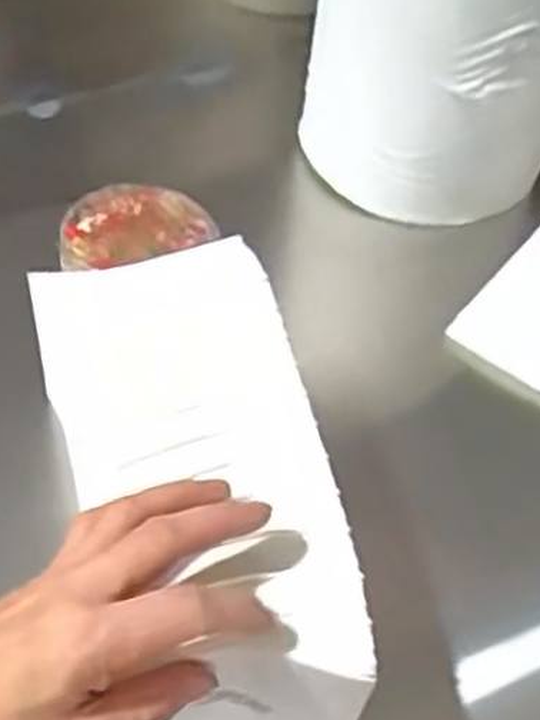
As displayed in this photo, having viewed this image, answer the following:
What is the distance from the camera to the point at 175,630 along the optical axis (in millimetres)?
338

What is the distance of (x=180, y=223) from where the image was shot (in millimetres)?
562

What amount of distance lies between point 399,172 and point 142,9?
22.9 centimetres

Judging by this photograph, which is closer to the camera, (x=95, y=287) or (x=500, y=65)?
(x=95, y=287)

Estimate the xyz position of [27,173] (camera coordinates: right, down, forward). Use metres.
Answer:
(-0.195, -0.148, 0.788)

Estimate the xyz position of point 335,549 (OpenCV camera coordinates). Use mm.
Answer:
(28, 82, 415)

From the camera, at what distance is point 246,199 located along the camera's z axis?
2.785 feet

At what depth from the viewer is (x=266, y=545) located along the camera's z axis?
0.41 meters

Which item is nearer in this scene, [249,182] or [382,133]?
[382,133]

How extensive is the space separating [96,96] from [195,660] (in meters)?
0.52

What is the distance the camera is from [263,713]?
42.6 centimetres

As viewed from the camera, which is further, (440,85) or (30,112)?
(30,112)

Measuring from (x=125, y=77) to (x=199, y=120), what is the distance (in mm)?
67

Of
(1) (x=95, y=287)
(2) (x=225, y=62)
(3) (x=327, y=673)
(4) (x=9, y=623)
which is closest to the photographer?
(4) (x=9, y=623)

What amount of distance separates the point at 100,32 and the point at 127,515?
47.7cm

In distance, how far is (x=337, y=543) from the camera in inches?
16.37

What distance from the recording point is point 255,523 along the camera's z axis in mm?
385

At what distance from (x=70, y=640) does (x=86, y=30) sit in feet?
1.74

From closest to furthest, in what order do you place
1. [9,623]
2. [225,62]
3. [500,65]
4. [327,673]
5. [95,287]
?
[9,623] < [327,673] < [95,287] < [500,65] < [225,62]

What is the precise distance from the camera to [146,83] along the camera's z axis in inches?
30.44

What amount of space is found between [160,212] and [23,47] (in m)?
0.24

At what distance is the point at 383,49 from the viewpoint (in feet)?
2.08

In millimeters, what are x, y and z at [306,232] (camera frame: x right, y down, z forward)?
(27, -95, 757)
